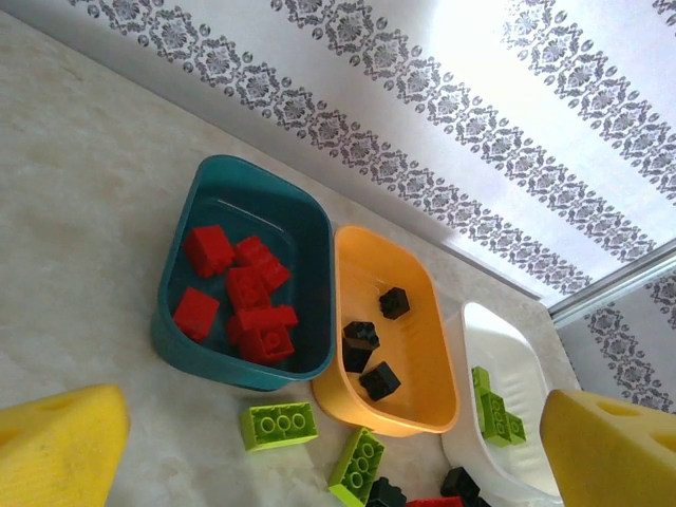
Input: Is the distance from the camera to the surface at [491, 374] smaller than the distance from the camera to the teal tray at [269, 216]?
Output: No.
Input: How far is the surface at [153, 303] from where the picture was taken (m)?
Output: 0.378 m.
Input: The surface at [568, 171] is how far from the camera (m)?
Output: 0.684 m.
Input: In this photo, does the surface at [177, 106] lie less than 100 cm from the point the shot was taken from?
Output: Yes.
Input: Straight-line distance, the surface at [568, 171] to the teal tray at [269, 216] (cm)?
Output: 50.8 cm.
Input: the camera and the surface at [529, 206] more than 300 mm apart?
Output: Yes.
